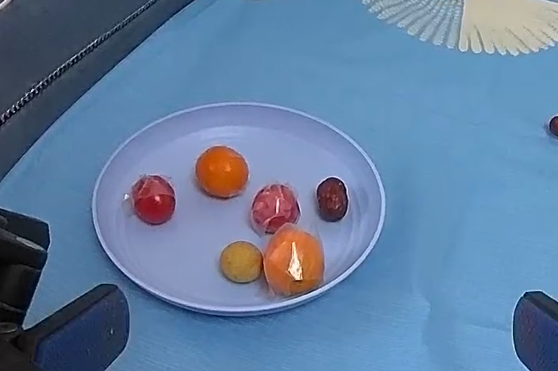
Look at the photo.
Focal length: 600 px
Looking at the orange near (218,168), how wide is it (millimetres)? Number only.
38
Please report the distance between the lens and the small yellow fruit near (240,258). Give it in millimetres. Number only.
368
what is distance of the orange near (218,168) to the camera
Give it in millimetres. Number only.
417
